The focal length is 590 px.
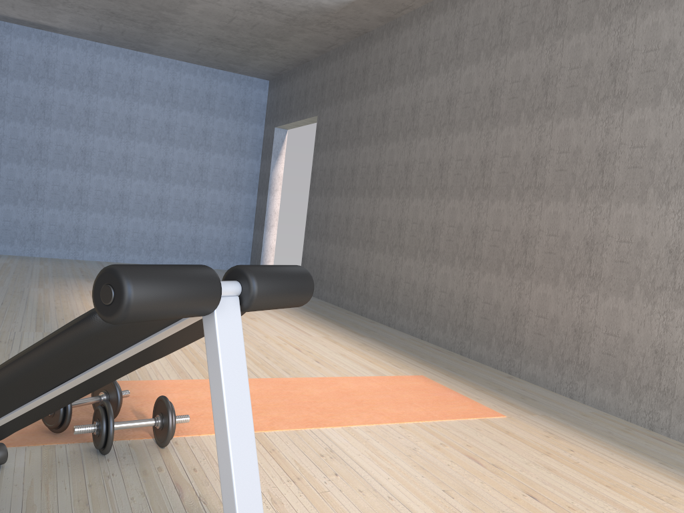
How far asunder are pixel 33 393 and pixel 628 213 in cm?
292

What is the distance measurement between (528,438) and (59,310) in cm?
328

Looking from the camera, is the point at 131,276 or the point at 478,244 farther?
the point at 478,244

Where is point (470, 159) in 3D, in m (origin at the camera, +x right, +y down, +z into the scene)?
(0.94, -0.71, 4.33)

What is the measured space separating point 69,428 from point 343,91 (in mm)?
4922

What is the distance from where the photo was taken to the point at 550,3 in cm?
374

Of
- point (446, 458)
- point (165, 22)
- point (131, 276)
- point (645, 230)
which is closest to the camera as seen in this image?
point (131, 276)

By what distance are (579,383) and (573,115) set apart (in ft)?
5.11

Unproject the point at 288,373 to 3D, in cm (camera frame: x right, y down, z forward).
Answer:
(-29, 64, 322)

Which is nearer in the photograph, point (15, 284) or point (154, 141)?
point (15, 284)

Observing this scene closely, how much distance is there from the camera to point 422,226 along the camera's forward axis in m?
4.80

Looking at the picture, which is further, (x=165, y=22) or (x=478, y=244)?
(x=165, y=22)

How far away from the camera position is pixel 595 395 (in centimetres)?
322

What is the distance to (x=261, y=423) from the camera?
240 cm

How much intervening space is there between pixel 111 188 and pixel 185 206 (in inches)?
38.3

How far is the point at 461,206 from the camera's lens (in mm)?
4373

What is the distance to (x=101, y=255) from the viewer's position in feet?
25.4

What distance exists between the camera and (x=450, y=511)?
182 cm

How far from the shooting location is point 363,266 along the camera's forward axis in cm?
562

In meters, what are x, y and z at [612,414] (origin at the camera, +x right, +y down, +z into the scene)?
(1.42, 0.83, 3.12)

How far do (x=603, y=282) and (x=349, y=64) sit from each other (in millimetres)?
3930

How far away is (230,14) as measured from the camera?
230 inches

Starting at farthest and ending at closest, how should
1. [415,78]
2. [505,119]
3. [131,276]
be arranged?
[415,78], [505,119], [131,276]
